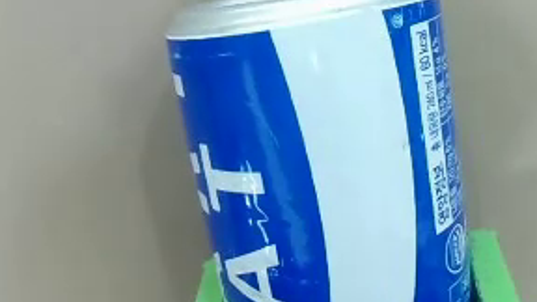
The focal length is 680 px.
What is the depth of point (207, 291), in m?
0.132
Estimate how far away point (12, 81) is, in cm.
14.0
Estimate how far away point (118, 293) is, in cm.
15.1
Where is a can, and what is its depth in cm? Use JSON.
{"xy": [312, 88], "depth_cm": 10.6}
